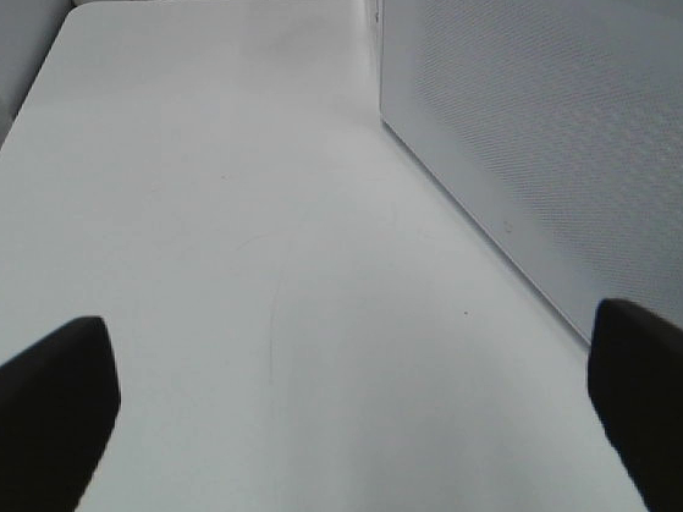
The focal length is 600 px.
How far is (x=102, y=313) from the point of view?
43.2 centimetres

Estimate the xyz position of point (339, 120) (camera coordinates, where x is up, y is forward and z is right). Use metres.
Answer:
(0.126, 0.554, -0.002)

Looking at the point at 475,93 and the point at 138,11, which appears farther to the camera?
the point at 138,11

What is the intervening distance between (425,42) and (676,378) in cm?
36.7

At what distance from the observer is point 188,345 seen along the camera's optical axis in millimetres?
414

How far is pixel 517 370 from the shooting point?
395 millimetres

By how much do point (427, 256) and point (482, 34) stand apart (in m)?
0.165

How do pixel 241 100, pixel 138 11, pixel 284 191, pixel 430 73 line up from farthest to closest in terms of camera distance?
1. pixel 138 11
2. pixel 241 100
3. pixel 284 191
4. pixel 430 73

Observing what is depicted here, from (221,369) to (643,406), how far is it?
0.328m

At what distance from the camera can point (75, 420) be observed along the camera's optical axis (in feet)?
0.352

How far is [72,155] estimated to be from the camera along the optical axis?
0.534m

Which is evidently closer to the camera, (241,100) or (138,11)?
(241,100)

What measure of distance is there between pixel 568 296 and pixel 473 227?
0.101 m

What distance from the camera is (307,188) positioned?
0.501 m

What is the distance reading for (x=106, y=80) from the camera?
1.972 feet

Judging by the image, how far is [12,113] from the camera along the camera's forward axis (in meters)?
0.585

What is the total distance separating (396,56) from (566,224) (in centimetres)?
19.5

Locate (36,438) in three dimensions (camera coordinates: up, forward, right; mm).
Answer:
(-28, 96, -47)

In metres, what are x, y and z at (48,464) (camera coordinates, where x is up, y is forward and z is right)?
(-0.033, 0.099, -0.046)

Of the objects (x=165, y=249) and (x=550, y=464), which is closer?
(x=550, y=464)

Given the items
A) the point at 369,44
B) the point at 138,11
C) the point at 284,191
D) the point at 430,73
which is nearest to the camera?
the point at 430,73

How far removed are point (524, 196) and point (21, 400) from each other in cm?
34.7

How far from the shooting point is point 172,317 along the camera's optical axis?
1.407 ft
